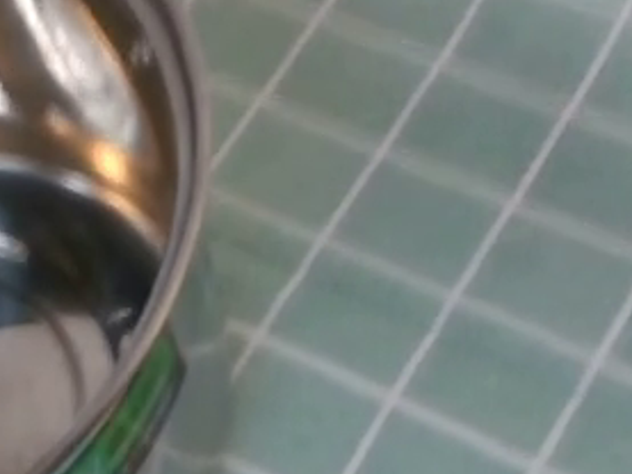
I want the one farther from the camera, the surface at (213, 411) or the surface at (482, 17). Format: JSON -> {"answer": "surface at (482, 17)"}
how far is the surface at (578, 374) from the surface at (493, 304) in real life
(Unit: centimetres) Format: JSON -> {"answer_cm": 3.6}
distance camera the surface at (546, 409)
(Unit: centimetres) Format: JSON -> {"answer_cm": 42.5}
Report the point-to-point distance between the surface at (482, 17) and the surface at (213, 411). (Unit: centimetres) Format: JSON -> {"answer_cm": 19.6}
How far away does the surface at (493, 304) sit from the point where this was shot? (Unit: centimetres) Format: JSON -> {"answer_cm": 44.7}
